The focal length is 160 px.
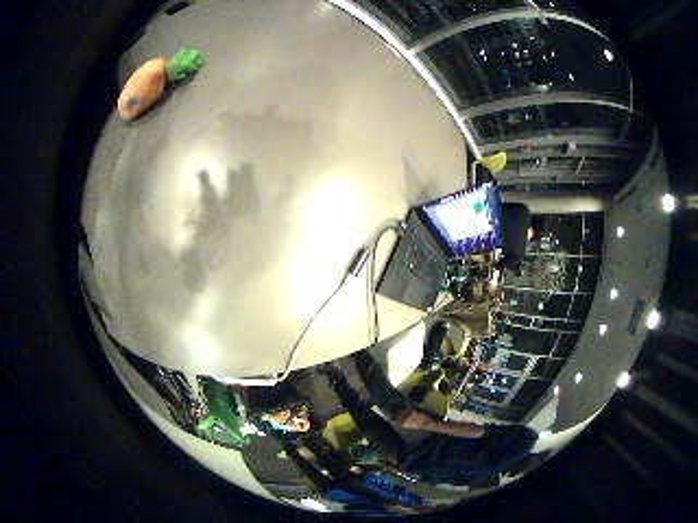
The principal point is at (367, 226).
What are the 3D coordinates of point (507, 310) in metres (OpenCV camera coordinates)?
(4.326, 2.900, 3.718)

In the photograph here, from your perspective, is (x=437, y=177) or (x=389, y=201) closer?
(x=389, y=201)

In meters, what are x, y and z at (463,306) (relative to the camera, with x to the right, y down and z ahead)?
(0.779, 0.730, 1.149)

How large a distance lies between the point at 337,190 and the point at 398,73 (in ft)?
1.614

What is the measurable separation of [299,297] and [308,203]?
168 mm

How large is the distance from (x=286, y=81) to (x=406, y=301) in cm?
61.3

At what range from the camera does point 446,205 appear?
426 millimetres

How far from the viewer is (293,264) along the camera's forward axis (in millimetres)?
255

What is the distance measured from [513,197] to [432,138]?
15.832ft

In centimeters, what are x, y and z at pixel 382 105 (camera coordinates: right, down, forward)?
(3.4, -31.0, 39.2)

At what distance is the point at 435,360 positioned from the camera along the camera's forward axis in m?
1.679

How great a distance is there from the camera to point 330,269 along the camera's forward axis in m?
0.304

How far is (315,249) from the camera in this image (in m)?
0.282

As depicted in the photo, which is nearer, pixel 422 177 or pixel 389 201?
pixel 389 201

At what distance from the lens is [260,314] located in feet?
0.691

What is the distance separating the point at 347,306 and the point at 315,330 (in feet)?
0.286

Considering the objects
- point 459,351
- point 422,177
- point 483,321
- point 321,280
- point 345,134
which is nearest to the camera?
point 321,280

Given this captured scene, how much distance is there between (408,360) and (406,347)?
0.207 metres

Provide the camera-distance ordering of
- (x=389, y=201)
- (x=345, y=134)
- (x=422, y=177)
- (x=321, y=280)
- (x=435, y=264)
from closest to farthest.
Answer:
(x=321, y=280)
(x=345, y=134)
(x=389, y=201)
(x=422, y=177)
(x=435, y=264)

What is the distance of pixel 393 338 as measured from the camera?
3.515 feet

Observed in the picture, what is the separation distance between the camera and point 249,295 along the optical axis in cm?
20.3

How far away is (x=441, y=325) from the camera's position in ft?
6.786

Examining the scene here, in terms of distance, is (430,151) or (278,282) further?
(430,151)
